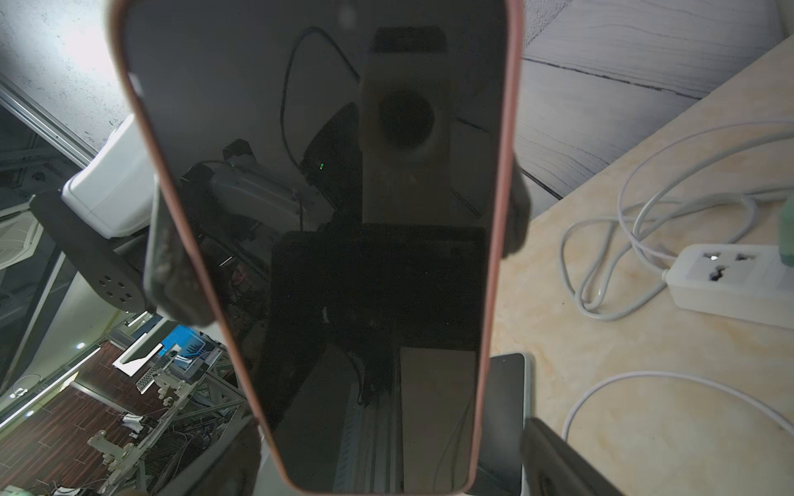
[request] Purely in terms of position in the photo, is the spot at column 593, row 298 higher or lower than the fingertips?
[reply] higher
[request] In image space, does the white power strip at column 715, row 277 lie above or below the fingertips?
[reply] above
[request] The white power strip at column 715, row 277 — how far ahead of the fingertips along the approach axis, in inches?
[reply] 5.2 in
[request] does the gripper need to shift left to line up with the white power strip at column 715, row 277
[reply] no
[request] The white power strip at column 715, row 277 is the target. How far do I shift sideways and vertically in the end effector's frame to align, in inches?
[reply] right 10.1 in; down 0.8 in
